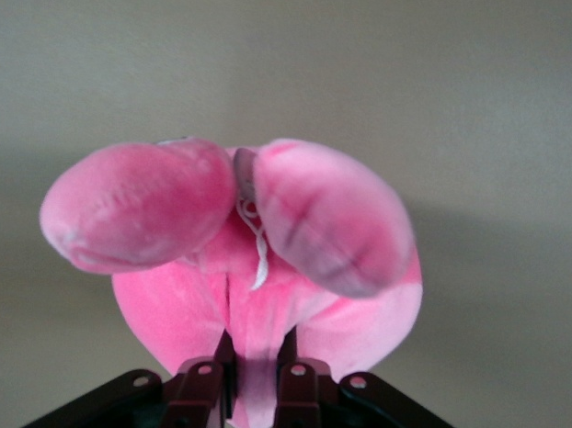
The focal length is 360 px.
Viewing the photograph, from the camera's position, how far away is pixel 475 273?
287 mm

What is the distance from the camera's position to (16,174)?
0.912 ft

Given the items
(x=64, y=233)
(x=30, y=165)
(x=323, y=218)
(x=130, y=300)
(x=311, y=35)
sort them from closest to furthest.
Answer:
(x=64, y=233) < (x=323, y=218) < (x=130, y=300) < (x=311, y=35) < (x=30, y=165)

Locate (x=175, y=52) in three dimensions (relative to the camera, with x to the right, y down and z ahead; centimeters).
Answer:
(-8.1, -11.8, 25.9)

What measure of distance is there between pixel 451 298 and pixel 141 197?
26.1 cm

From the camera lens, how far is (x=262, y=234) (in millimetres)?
156

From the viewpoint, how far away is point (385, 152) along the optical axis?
0.27 metres

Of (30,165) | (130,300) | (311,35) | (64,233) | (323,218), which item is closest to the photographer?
(64,233)

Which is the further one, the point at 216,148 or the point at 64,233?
the point at 216,148

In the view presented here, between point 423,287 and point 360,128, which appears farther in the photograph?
point 423,287

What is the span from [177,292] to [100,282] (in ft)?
0.56

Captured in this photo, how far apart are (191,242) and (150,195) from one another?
0.03 meters

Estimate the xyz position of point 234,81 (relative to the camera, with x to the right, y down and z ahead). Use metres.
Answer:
(-0.038, -0.098, 0.262)

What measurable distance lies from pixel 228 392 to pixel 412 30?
259 mm

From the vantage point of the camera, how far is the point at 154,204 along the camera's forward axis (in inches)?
5.14

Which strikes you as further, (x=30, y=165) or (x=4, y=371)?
(x=4, y=371)

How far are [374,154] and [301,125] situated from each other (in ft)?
0.20

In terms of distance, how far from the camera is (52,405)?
1.043ft

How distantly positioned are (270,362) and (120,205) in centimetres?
8.1

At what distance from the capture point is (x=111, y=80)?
0.26 m

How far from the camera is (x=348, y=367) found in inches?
6.75

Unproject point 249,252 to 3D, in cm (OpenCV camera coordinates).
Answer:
(-1.6, 1.7, 15.5)

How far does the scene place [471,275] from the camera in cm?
28.8
